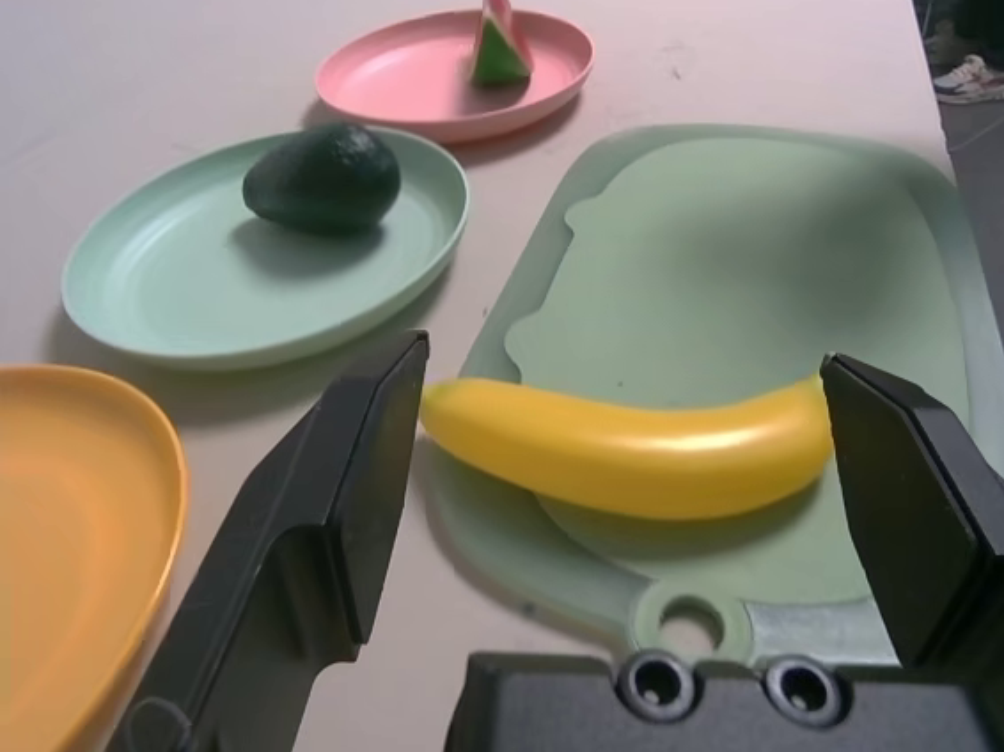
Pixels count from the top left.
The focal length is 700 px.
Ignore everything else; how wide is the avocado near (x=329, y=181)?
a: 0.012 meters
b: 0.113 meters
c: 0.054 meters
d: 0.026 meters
c
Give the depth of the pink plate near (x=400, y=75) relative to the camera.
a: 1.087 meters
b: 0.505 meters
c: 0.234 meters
b
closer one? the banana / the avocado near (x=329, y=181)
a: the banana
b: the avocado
a
